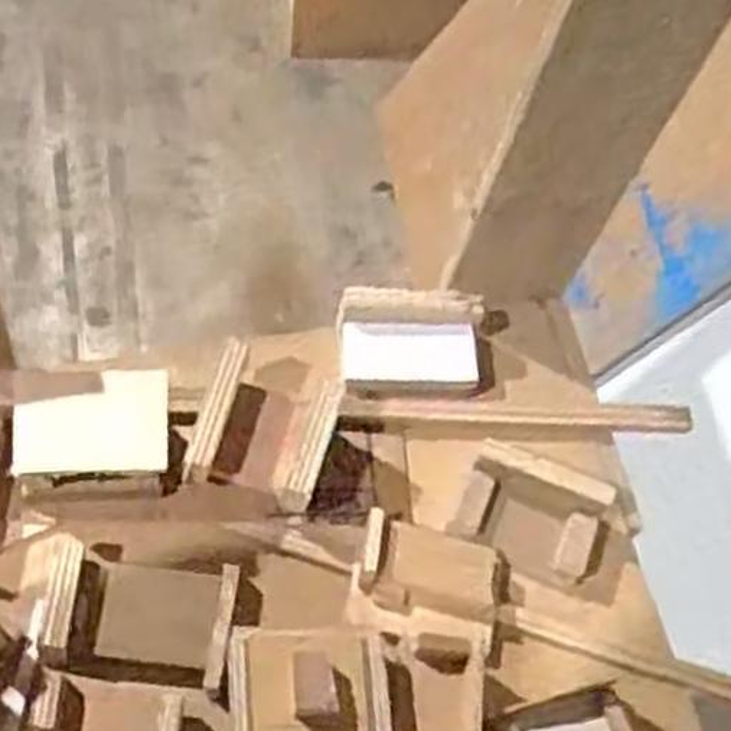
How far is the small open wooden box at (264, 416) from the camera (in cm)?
72.4
